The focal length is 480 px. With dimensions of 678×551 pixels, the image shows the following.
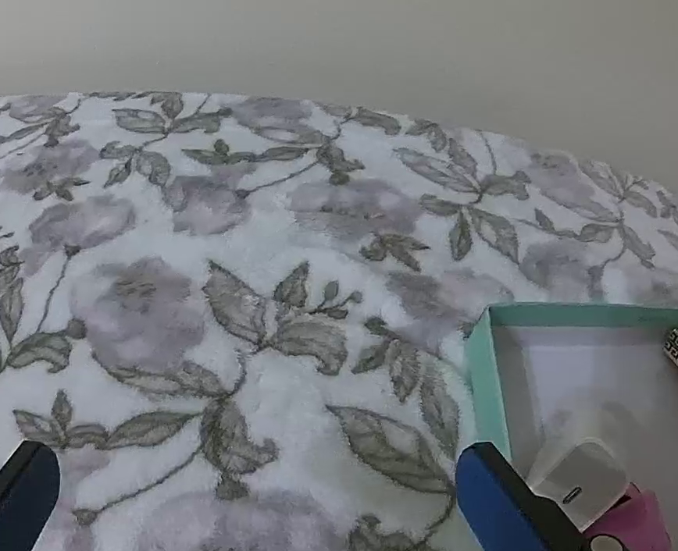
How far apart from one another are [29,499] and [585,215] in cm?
33.5

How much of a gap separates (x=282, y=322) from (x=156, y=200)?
0.371ft

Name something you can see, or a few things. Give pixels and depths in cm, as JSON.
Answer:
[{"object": "box", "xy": [482, 351], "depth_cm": 19.6}]

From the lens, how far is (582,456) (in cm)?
13.7

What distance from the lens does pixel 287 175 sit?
0.29 meters

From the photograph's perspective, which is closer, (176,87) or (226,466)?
(226,466)

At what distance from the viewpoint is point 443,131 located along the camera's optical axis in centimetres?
33.6

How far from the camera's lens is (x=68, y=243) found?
0.24 metres

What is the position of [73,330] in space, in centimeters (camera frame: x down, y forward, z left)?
(2.5, 20.4, 12.6)

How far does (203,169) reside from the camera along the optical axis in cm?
28.5

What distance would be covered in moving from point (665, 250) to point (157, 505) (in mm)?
353

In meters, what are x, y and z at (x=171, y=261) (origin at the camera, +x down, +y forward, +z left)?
(-0.008, 0.236, 0.086)

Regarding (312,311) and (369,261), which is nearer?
(312,311)

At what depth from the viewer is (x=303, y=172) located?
0.29 m

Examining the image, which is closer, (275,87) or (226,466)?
(226,466)

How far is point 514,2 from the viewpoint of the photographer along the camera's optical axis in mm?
303

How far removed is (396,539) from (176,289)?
153 mm

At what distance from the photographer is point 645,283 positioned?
0.26 m
